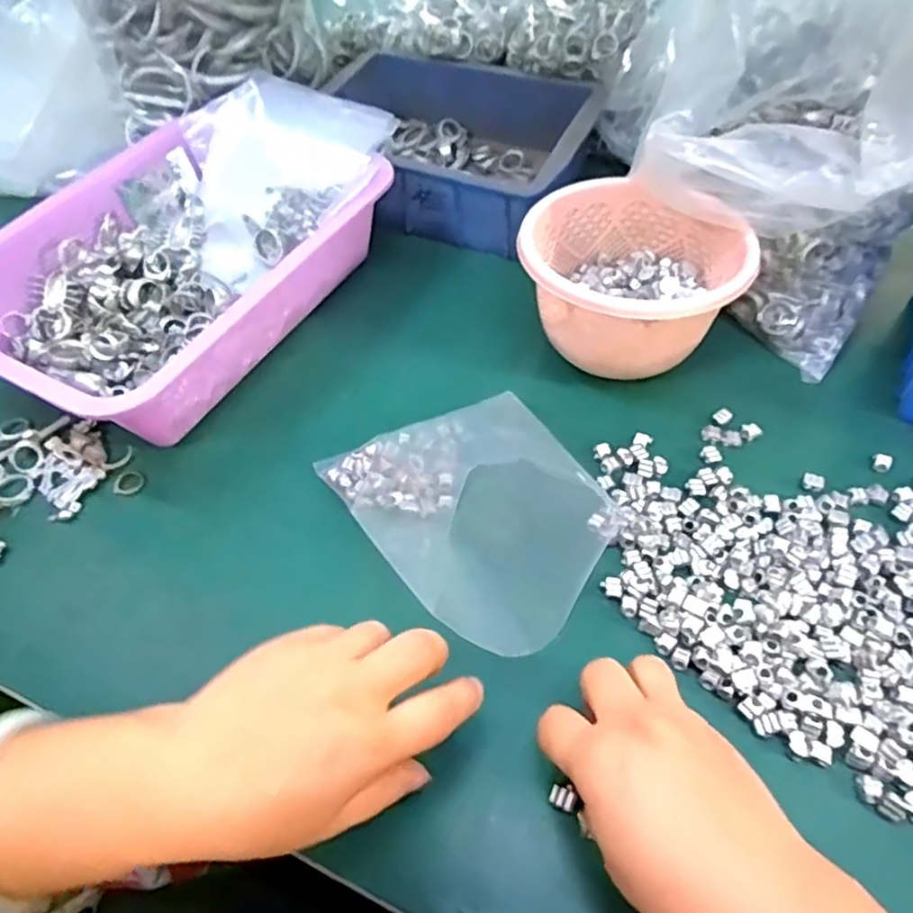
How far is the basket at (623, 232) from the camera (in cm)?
46.2
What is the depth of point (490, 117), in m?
0.57
